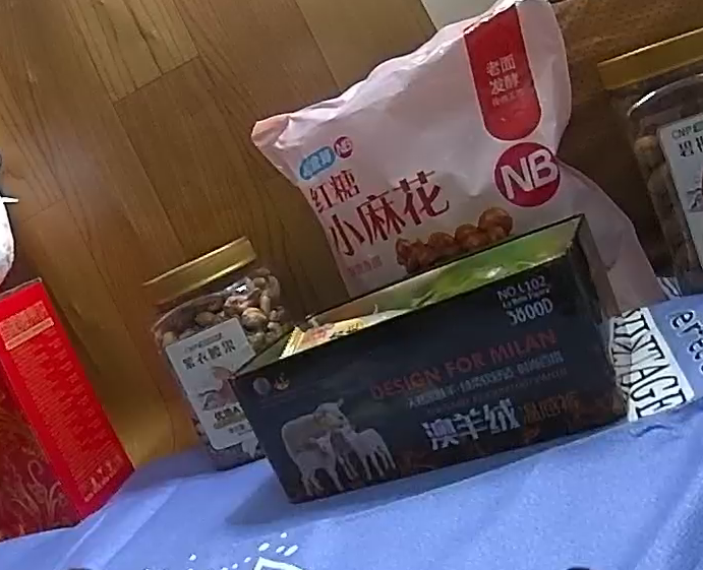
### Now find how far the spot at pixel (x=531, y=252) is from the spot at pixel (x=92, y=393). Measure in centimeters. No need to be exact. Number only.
43

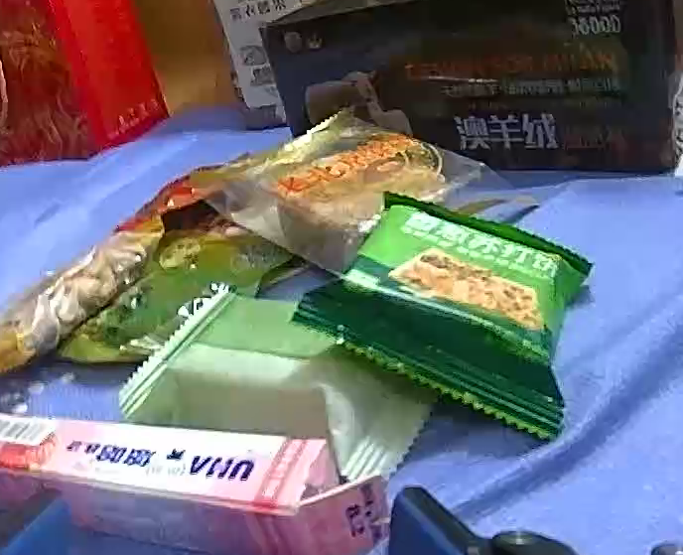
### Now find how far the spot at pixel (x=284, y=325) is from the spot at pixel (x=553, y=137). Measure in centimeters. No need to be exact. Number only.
17

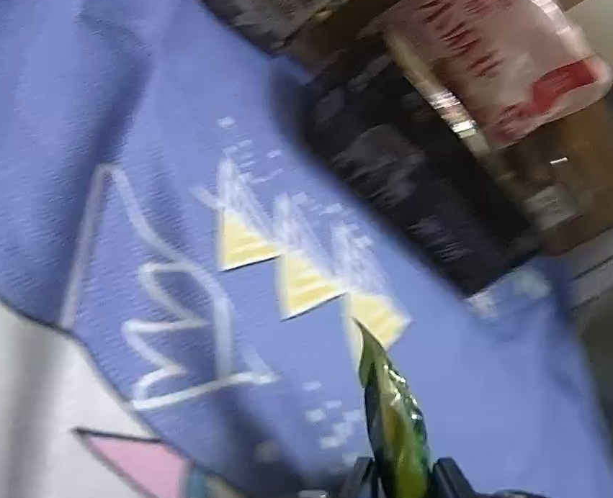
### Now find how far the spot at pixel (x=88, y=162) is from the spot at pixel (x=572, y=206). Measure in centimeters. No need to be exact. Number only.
55

